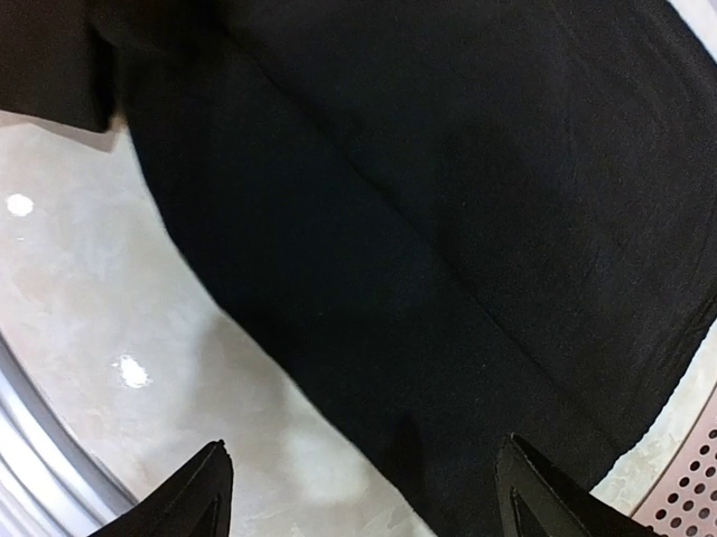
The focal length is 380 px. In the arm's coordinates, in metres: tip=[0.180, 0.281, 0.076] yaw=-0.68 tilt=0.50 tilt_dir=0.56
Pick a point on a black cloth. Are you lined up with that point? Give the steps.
Black cloth: pixel (446, 201)
Where the gripper would land: (337, 396)
Error right in the image ~ 0.049 m
Error up in the image ~ 0.084 m
Image right, in the arm's axes = (cos(yaw), sin(yaw)) = (cos(-0.68), sin(-0.68)) = (0.778, -0.629)
Image up, in the arm's axes = (-sin(yaw), cos(yaw)) = (0.629, 0.778)
Move = error right * image right + error up * image up = 0.049 * (0.778, -0.629) + 0.084 * (0.629, 0.778) = (0.091, 0.035) m
Target = tip + move = (0.180, 0.281) + (0.091, 0.035) = (0.271, 0.316) m
Distance to move = sqrt(0.091**2 + 0.035**2) = 0.097 m
Lined up (within 0.02 m)? 0.097 >= 0.02, so no
